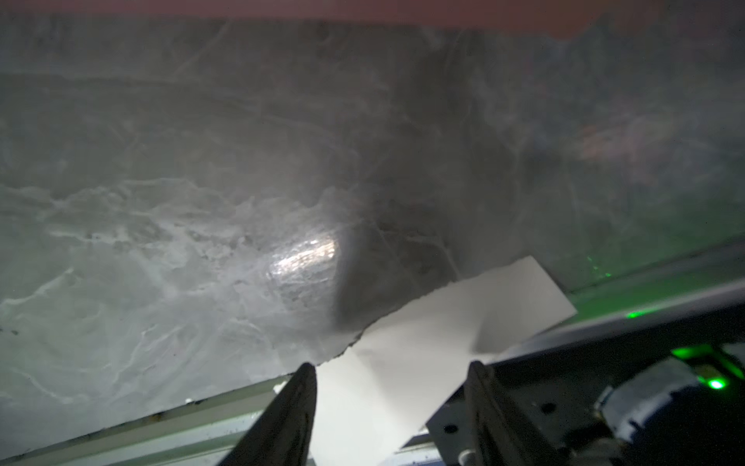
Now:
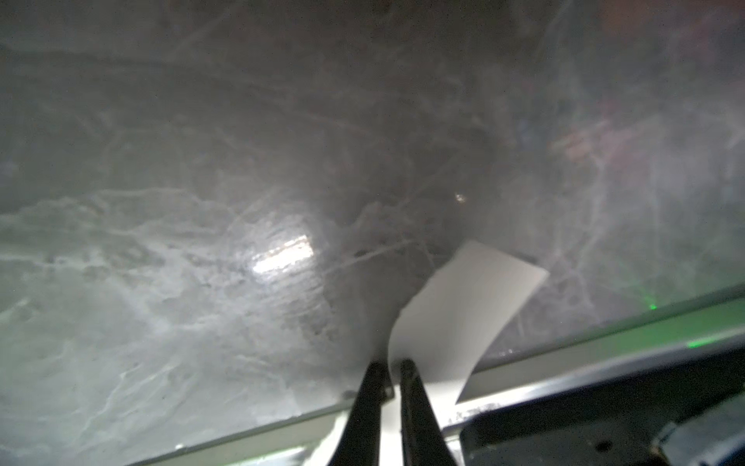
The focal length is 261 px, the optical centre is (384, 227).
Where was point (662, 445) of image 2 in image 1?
[602, 408]
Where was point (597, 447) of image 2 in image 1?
[542, 409]
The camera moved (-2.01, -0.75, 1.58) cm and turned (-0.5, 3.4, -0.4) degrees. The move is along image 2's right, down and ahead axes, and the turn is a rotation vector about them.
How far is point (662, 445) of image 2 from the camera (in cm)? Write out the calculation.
In image 1: (602, 408)
Lens distortion: small, but non-square pixels can throw off triangulation
Depth by eye ≈ 9.3 cm
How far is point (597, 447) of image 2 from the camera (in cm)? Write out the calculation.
In image 1: (542, 409)
Lens distortion: small, but non-square pixels can throw off triangulation
Depth by eye ≈ 10.2 cm
